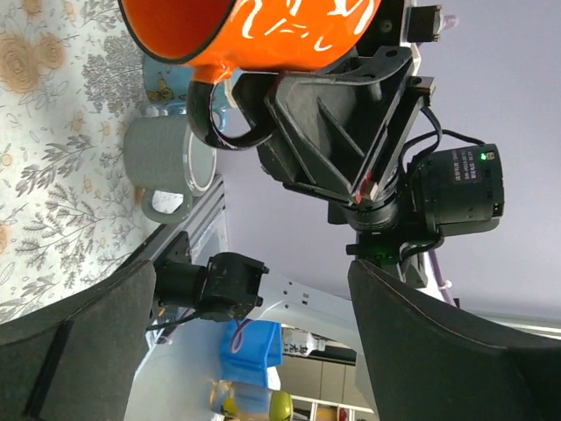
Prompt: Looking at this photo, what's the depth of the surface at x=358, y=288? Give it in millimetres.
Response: ~133 millimetres

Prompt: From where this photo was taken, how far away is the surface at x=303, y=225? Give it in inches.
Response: ~32 inches

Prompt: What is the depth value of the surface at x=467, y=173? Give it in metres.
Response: ~0.27 metres

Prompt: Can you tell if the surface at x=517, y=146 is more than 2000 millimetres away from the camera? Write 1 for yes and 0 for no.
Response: 0

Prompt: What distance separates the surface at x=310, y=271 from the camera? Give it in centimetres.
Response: ~87 centimetres

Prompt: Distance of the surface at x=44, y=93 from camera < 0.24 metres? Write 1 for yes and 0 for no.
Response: 0

